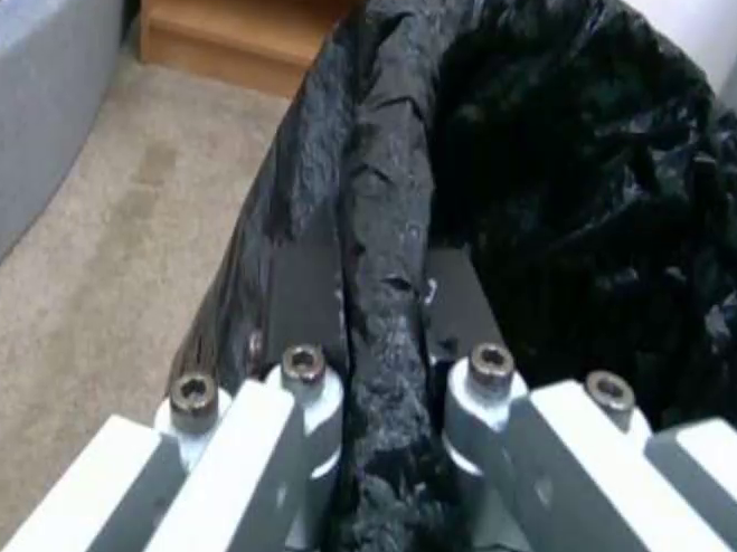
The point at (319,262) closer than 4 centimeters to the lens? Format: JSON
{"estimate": false}

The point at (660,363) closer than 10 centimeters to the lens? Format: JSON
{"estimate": false}

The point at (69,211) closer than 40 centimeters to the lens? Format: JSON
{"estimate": false}

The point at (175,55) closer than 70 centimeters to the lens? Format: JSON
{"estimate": false}

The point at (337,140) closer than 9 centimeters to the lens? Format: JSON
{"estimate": false}

